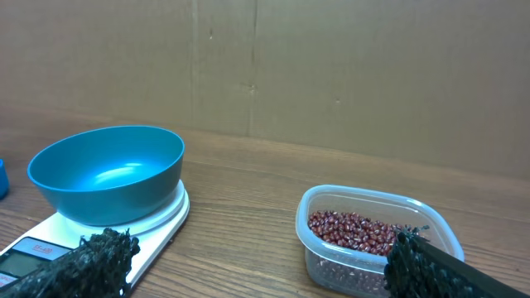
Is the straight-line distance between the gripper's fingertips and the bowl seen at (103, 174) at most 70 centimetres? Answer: Yep
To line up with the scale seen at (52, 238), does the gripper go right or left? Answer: Left
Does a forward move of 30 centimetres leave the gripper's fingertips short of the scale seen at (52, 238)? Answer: Nope
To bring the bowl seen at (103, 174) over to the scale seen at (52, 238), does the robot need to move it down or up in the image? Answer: Down
